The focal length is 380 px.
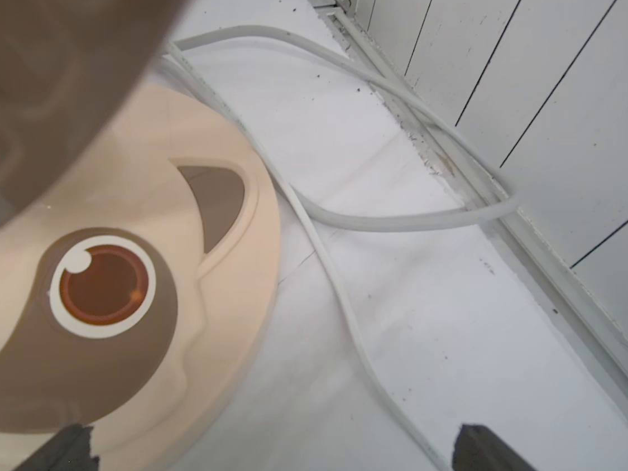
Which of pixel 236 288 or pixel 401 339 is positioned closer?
pixel 236 288

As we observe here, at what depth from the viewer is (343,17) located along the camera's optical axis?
1.238 feet

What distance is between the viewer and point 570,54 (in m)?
0.235

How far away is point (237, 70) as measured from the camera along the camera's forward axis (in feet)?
0.917

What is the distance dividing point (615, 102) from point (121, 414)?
0.920 ft

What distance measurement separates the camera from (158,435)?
120 millimetres

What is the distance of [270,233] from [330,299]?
0.042 meters

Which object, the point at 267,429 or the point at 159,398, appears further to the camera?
the point at 267,429

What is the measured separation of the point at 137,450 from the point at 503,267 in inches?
7.44

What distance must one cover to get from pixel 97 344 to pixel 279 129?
0.544ft

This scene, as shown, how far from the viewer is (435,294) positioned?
0.193 m

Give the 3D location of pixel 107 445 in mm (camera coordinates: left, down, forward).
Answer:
(66, 62, 114)

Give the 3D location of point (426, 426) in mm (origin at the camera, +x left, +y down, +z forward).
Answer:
(-44, 71, 156)

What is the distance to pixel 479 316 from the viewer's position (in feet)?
0.624

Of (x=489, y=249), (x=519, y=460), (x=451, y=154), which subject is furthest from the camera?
(x=451, y=154)

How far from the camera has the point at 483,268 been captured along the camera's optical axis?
0.207 metres

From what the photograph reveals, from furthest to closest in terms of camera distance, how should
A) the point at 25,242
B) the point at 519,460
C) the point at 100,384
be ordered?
1. the point at 25,242
2. the point at 100,384
3. the point at 519,460

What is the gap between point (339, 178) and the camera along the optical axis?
22.9cm

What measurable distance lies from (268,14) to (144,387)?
1.037ft

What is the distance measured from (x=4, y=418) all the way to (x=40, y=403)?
11 mm

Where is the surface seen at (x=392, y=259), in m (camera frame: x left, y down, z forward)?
(-0.040, 0.012, 0.201)

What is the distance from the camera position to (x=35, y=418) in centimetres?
11.3
